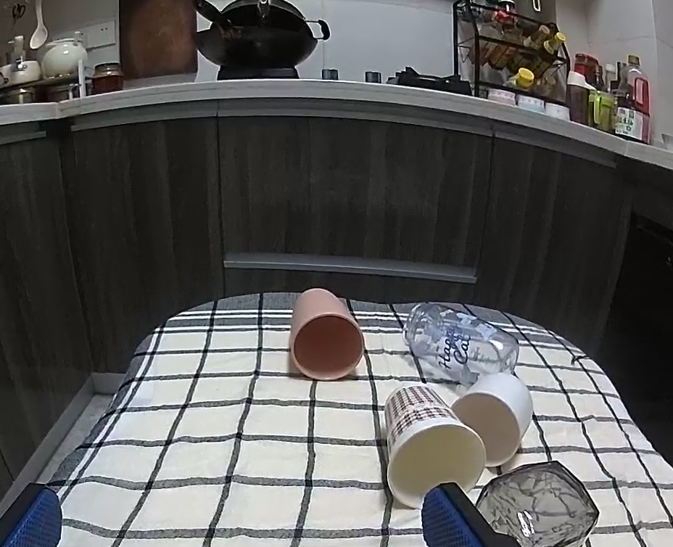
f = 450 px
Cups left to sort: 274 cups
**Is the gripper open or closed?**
The gripper is open.

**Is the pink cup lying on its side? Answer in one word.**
Yes

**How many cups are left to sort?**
There are 274 cups left to sort.

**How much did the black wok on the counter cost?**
Can't tell from the photo.

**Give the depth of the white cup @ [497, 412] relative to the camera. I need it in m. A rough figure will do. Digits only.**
0.33

